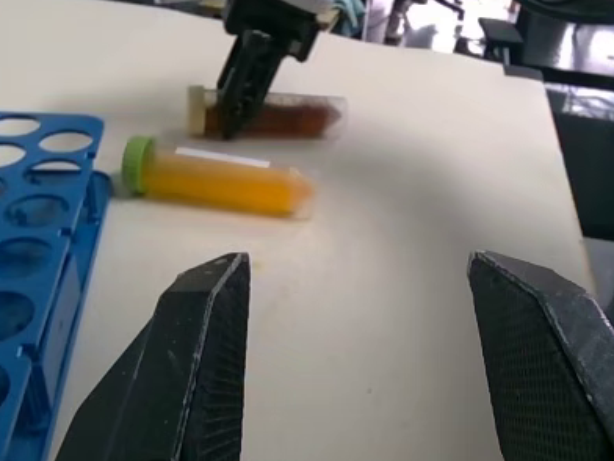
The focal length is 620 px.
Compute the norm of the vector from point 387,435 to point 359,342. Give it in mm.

51 millimeters

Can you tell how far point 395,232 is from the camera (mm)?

357 millimeters

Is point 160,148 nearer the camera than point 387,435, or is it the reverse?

Point 387,435

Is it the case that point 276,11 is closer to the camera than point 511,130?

Yes

